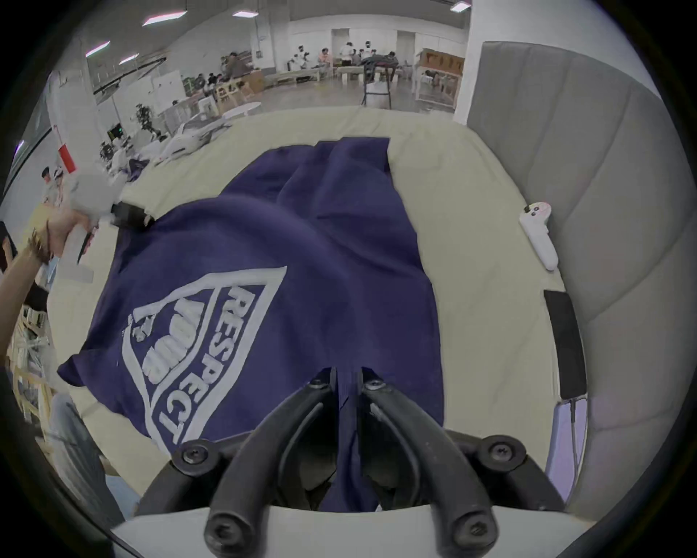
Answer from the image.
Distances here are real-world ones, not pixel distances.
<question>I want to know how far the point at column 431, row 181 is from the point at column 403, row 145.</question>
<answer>14.3cm.</answer>
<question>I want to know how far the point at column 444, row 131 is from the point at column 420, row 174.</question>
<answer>31.2cm.</answer>
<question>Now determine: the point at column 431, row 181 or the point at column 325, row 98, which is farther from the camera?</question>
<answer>The point at column 325, row 98.</answer>
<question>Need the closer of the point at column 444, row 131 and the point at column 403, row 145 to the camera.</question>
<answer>The point at column 403, row 145.</answer>
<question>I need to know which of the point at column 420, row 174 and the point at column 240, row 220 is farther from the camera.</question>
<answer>The point at column 420, row 174.</answer>
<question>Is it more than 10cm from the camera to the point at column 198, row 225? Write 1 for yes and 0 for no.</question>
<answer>1</answer>
